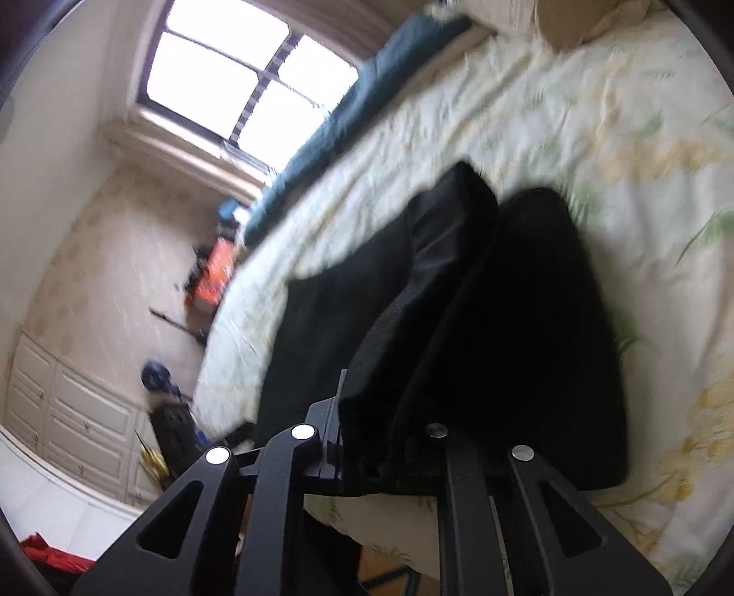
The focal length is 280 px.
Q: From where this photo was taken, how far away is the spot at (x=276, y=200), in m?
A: 0.979 m
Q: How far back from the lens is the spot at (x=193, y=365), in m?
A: 1.955 m
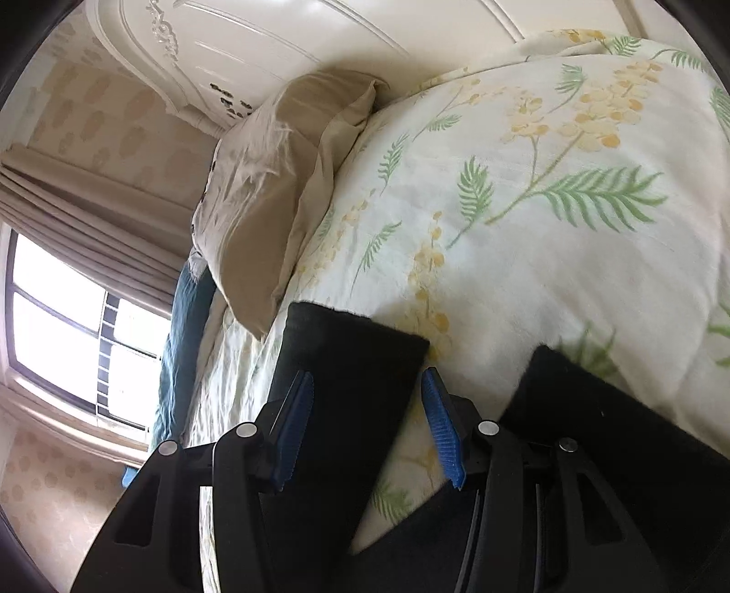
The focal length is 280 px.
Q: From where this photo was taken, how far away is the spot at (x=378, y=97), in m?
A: 0.296 m
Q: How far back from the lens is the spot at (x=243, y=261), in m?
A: 0.319 m
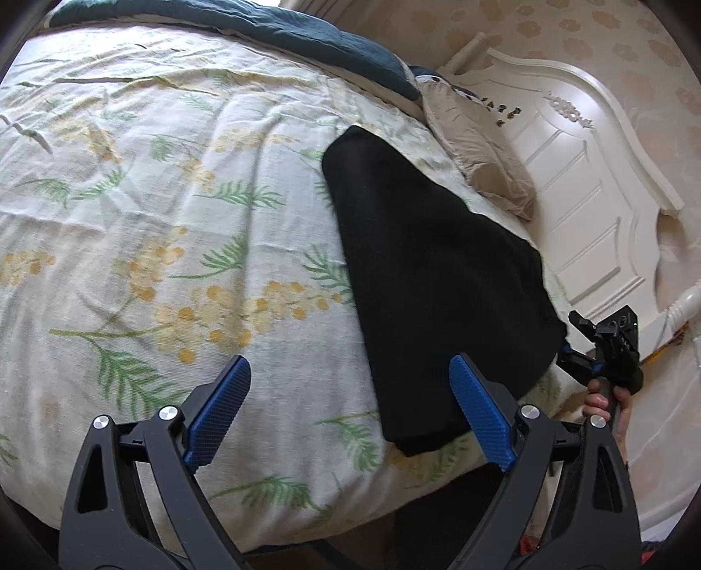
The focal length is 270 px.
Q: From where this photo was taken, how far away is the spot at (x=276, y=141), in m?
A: 0.234 m
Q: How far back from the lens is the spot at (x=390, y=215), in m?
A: 0.189 m
